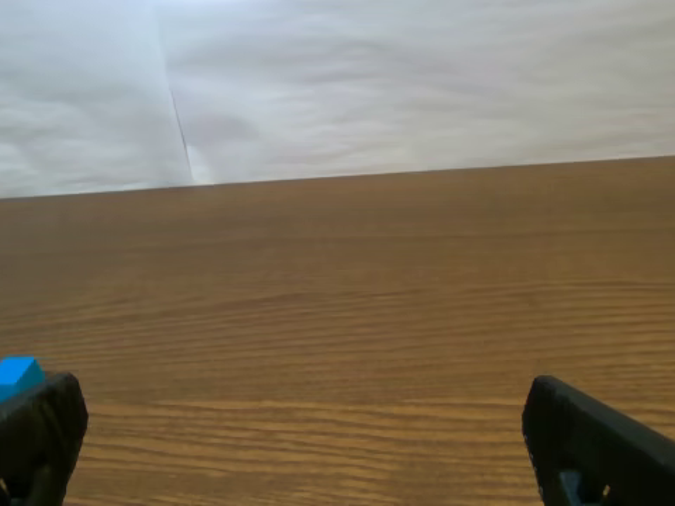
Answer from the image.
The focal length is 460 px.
How far does the camera sit from the small blue cube @ <17, 373> (inches)?
approximately 13.1 in
The gripper needs to line up with the small blue cube @ <17, 373>; what side-to-side move does that take (inches)?
left 8.3 in
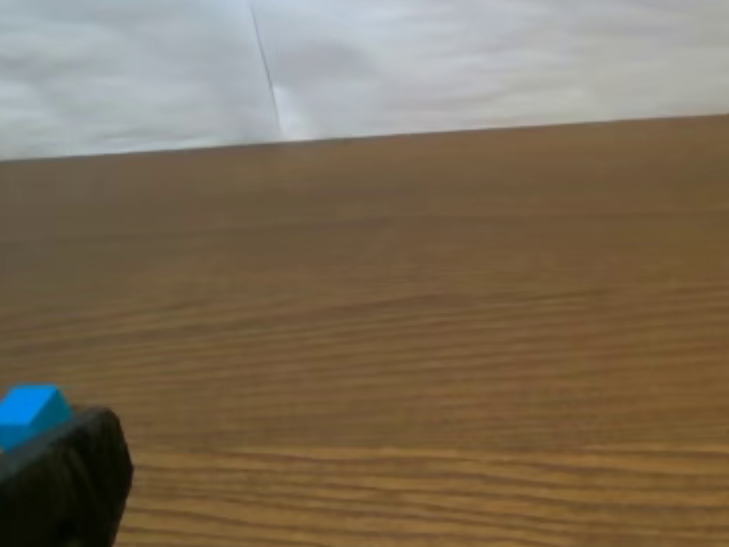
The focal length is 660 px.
How far does the camera sit from the small blue cube @ <32, 408> (inches)?
approximately 13.2 in
The gripper needs to line up with the small blue cube @ <32, 408>; what side-to-side move does that take (inches)?
left 8.3 in
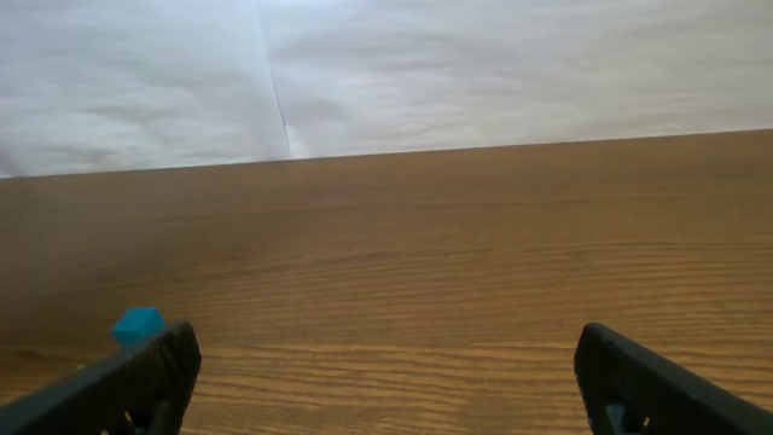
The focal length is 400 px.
How far does the camera sit from the small blue cube @ <140, 320> (inches)?
approximately 13.2 in
The gripper needs to line up with the small blue cube @ <140, 320>; what side-to-side move does that take (inches)?
left 8.3 in
